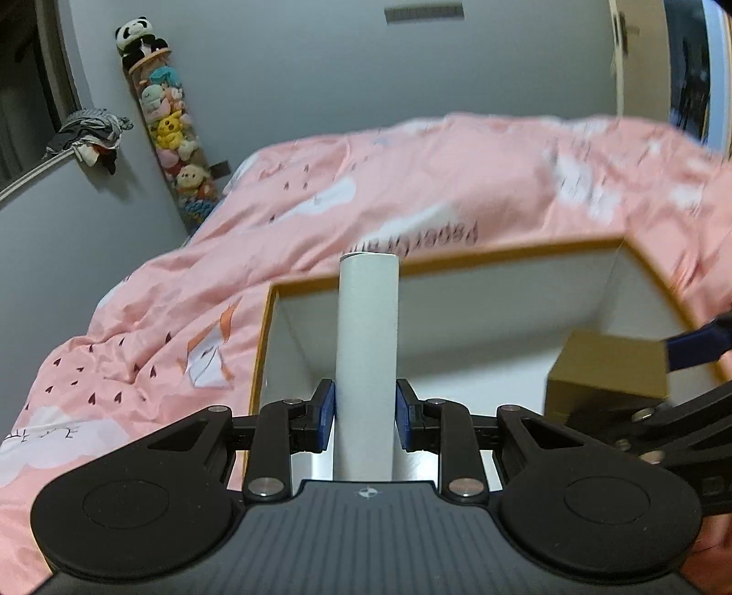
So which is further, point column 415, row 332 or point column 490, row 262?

Point column 415, row 332

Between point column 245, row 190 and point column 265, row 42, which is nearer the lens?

Point column 245, row 190

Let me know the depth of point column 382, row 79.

Approximately 151.7 cm

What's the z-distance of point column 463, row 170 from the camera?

Approximately 43.1 cm

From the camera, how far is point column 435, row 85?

Approximately 153.1 cm

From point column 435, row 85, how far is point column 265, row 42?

Approximately 93.9 cm

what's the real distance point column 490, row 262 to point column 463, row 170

Approximately 24.7 cm

